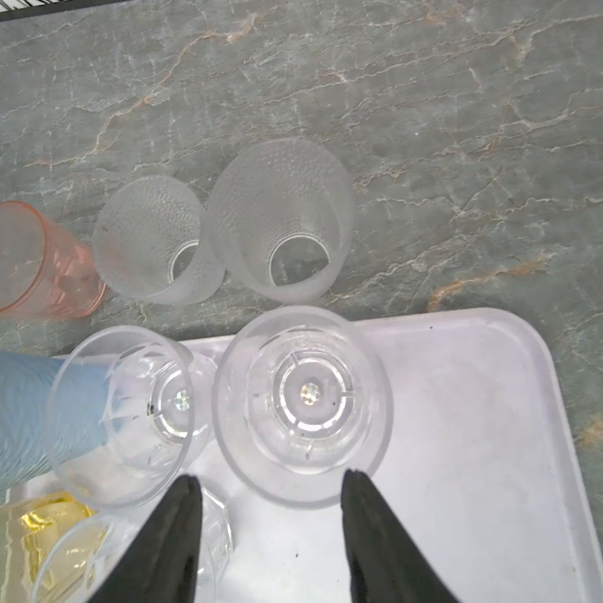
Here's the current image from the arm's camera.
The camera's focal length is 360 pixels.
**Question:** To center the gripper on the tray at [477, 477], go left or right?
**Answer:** right

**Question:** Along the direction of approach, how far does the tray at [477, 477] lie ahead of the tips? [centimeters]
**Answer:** 8.3cm

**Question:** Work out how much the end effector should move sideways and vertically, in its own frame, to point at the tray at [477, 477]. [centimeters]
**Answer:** right 13.0cm, down 11.0cm

